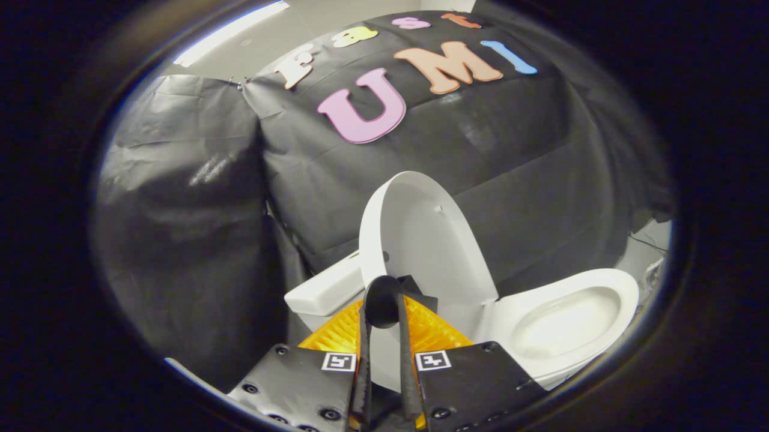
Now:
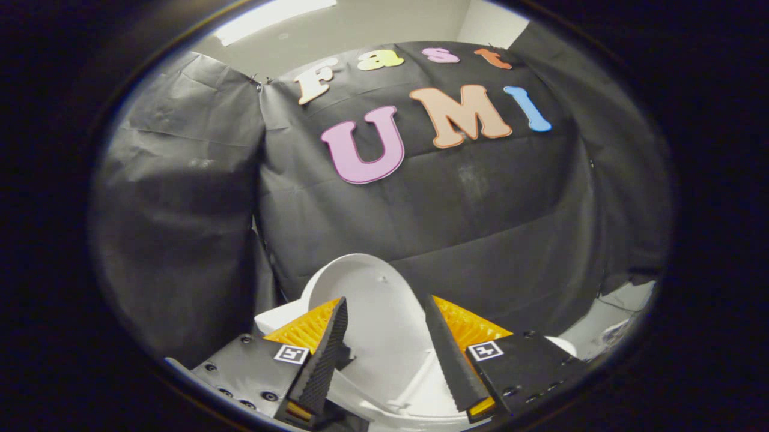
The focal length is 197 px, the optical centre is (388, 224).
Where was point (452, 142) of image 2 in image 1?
[449, 88]
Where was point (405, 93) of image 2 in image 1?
[390, 56]
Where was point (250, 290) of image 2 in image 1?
[278, 276]
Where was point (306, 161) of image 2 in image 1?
[308, 135]
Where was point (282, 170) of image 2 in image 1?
[285, 149]
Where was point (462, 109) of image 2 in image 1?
[449, 61]
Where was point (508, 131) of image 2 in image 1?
[498, 74]
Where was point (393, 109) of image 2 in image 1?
[382, 70]
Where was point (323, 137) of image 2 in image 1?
[319, 109]
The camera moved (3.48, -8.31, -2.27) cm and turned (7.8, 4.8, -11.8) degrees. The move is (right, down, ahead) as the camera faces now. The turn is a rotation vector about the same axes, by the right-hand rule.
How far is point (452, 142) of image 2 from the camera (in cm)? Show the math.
Same point in image 1: (449, 88)
Lens distortion: too large to triangulate
Estimated depth ~ 58.5 cm
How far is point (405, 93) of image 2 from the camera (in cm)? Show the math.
Same point in image 1: (390, 56)
Lens distortion: too large to triangulate
Estimated depth ~ 58.3 cm
